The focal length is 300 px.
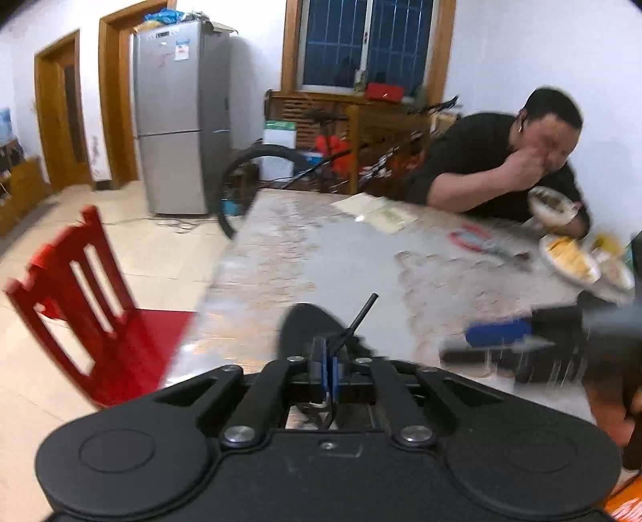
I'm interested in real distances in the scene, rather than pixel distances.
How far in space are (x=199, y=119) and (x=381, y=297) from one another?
1734 millimetres

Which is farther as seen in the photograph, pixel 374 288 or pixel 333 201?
pixel 333 201

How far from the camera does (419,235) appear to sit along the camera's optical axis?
0.656m

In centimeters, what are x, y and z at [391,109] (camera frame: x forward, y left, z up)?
(197.6, -47.0, 122.9)

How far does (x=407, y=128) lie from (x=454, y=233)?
731 millimetres

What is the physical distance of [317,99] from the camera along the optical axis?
1.969 m

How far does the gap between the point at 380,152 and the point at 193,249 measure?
1.250 meters

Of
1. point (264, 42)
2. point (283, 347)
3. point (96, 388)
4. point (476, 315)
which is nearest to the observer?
point (283, 347)

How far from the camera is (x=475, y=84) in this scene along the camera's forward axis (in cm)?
169.6

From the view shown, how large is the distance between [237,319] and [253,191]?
1.541 meters

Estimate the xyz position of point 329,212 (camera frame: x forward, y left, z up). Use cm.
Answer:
(70.2, -0.2, 14.4)

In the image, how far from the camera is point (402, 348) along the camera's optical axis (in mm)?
404

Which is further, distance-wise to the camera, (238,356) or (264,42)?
(264,42)

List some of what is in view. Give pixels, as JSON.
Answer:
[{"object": "black lace", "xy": [358, 318]}]

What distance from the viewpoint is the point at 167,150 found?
65.96 inches

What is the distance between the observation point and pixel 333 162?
1641 mm

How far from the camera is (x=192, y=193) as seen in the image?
1.901 m

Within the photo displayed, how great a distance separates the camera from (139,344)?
721 mm
